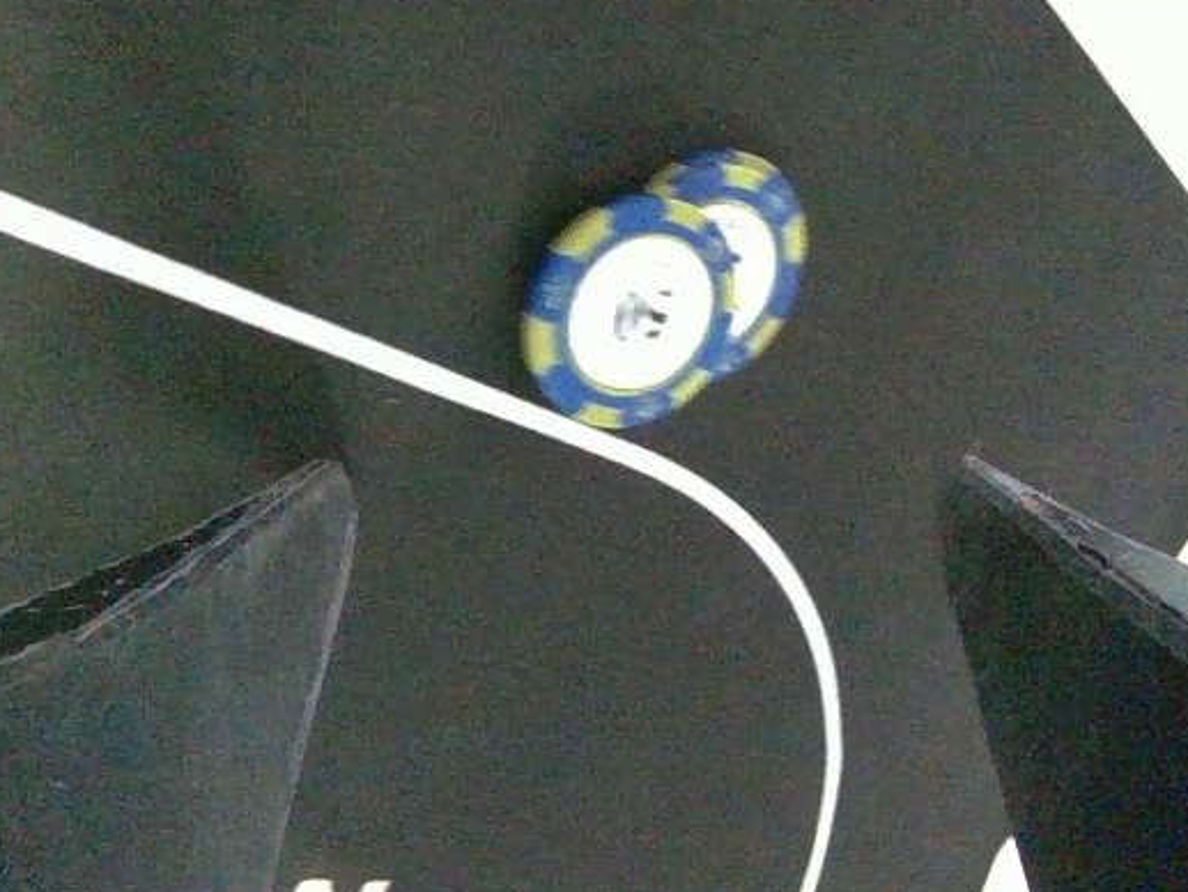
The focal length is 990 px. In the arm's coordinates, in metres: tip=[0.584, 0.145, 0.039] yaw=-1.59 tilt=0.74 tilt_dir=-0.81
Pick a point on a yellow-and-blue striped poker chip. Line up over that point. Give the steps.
Yellow-and-blue striped poker chip: pixel (630, 304)
Going straight down, the gripper lands at: (573, 423)
Error right in the image: about 0.011 m
Error up in the image: about 0.019 m
Image right, in the arm's axes = (cos(yaw), sin(yaw)) = (cos(-1.59), sin(-1.59)) = (-0.019, -1.000)
Image up, in the arm's axes = (-sin(yaw), cos(yaw)) = (1.000, -0.019)
Move = error right * image right + error up * image up = 0.011 * (-0.019, -1.000) + 0.019 * (1.000, -0.019) = (0.019, -0.011) m
Target = tip + move = (0.584, 0.145) + (0.019, -0.011) = (0.603, 0.134) m
Length of the move = sqrt(0.019^2 + (-0.011)^2) = 0.022 m
Lined up before the move (within 0.02 m)? 0.022 >= 0.02, so no
